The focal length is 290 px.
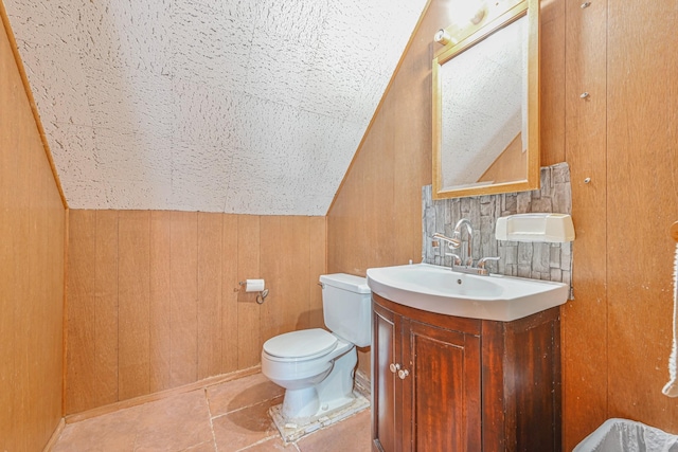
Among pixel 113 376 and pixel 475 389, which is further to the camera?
pixel 113 376

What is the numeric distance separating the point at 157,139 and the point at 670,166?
1982mm

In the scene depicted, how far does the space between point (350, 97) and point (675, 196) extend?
142 cm

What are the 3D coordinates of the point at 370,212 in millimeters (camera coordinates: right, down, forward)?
(204, -90, 1918)

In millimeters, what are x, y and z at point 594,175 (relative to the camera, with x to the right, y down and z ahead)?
(812, -161, 931)

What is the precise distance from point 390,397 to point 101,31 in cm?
176

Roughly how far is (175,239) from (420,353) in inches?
65.8

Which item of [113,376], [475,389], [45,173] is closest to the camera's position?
[475,389]

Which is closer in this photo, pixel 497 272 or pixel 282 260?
pixel 497 272

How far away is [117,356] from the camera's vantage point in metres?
1.75

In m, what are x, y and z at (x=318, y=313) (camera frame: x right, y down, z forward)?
(-0.17, 0.71, 2.38)

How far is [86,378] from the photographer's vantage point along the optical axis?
5.49ft

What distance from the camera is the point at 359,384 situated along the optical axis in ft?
6.37

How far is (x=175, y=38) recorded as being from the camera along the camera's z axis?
1.23 metres

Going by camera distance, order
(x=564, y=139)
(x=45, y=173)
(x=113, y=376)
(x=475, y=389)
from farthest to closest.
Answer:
(x=113, y=376), (x=45, y=173), (x=564, y=139), (x=475, y=389)

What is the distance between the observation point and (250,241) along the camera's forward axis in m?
2.14

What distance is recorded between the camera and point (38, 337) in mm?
1288

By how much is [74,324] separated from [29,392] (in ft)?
1.72

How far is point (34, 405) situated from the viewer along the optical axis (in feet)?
4.08

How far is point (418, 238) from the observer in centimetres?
156

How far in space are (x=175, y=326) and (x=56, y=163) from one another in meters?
1.11

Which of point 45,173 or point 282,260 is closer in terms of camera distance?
point 45,173

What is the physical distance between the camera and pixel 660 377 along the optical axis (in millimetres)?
808
